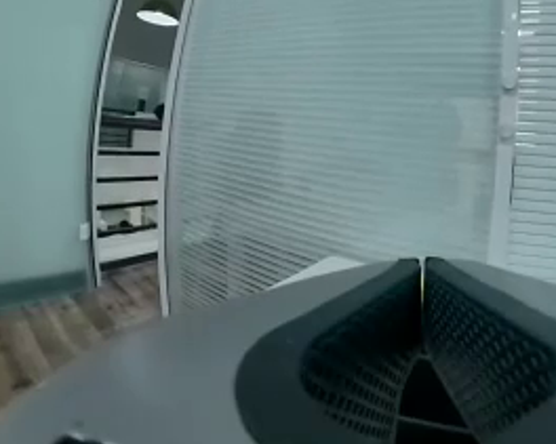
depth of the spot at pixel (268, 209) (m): 1.00
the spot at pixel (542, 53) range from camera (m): 0.42
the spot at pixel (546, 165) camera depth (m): 0.48
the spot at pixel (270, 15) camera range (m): 0.87
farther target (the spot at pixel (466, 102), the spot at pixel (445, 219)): spot at pixel (445, 219)
